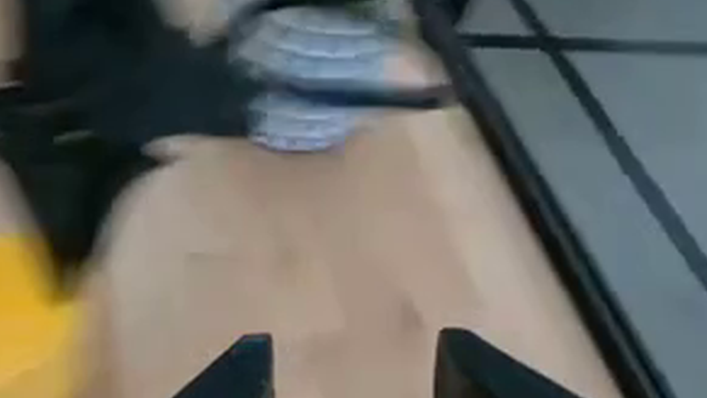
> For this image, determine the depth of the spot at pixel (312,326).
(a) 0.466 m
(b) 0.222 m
a
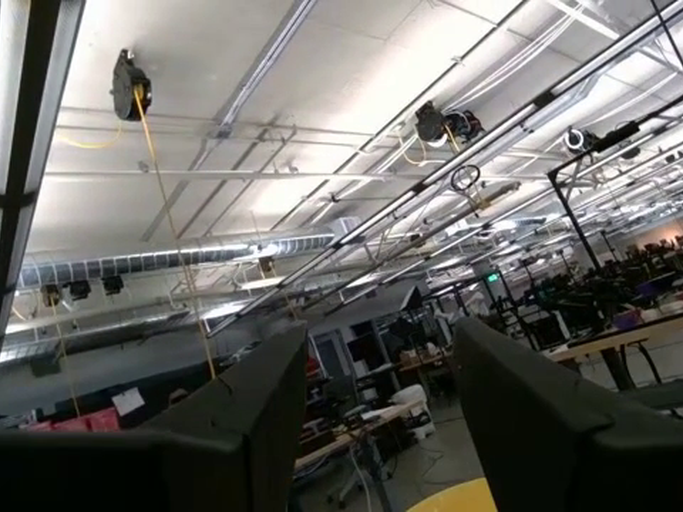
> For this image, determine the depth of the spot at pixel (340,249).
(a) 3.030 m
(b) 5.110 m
b
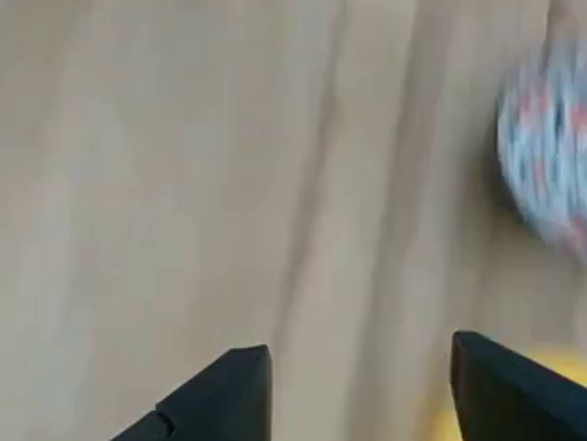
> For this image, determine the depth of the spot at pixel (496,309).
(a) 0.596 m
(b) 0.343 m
b
